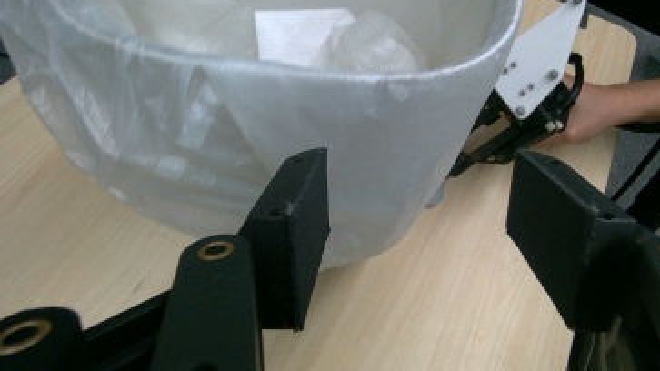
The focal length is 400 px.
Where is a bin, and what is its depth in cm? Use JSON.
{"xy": [319, 106], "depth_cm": 14.6}
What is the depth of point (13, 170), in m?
0.357
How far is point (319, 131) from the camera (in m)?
0.152
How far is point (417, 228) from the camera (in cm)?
37.5
